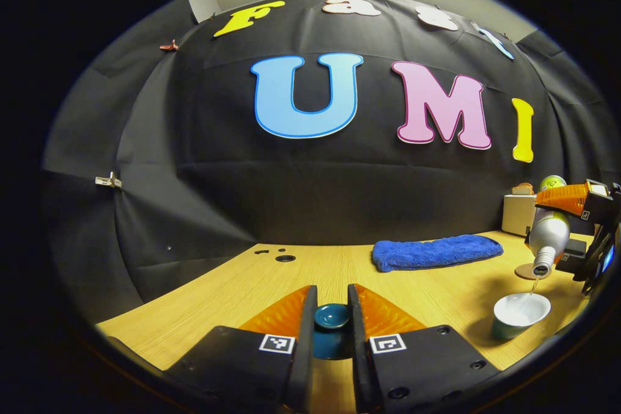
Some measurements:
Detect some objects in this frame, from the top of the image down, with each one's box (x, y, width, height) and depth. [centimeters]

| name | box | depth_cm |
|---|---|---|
| blue letter U | [251, 53, 112, 86] | 49.2 |
| pink letter M | [392, 61, 99, 89] | 49.5 |
| blue towel | [372, 235, 131, 37] | 44.8 |
| teal cup | [314, 304, 36, 26] | 10.9 |

